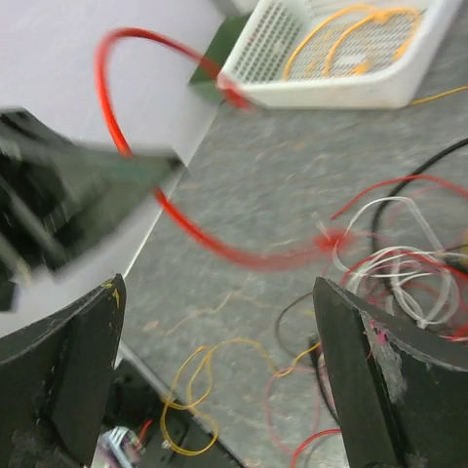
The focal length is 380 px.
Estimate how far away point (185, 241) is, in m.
0.71
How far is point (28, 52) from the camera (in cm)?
64.2
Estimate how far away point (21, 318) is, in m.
0.75
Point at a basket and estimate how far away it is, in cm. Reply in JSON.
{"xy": [366, 75], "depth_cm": 45.0}
